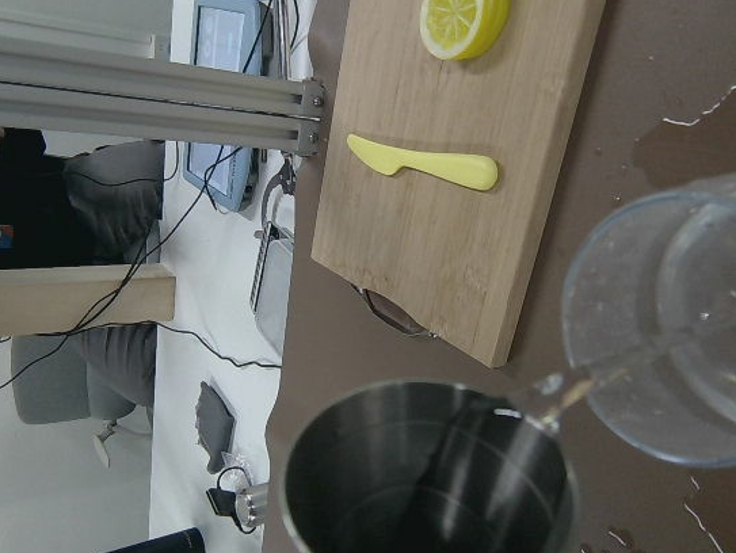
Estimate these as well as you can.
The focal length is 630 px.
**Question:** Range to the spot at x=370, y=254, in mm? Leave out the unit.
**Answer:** 526

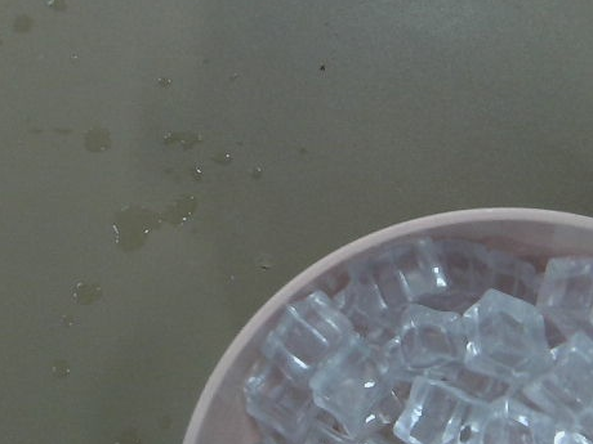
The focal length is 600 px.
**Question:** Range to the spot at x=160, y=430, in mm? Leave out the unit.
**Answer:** 284

